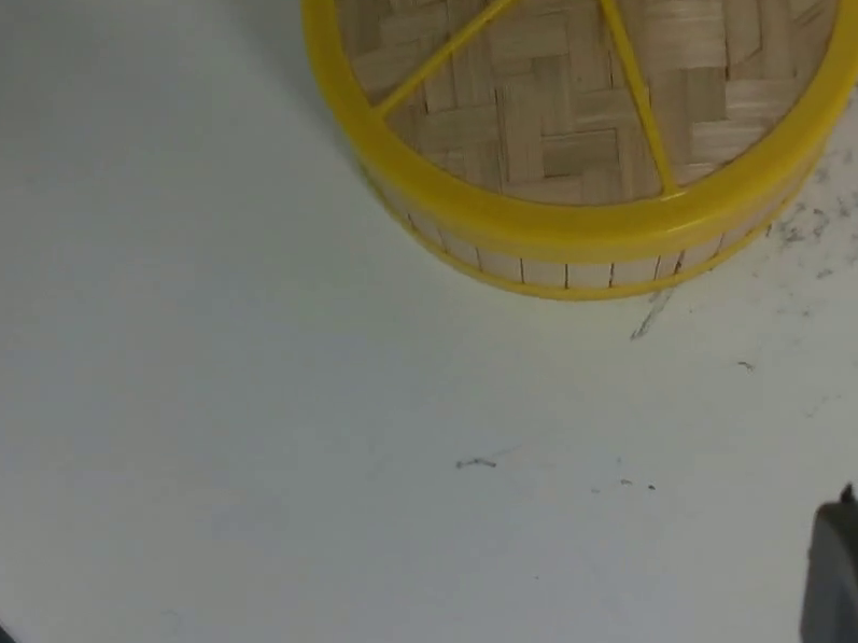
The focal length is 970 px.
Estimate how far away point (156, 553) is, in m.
0.429
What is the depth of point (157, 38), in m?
0.493
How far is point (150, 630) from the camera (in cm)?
42.1
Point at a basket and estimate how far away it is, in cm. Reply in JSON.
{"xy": [587, 85], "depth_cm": 36.9}
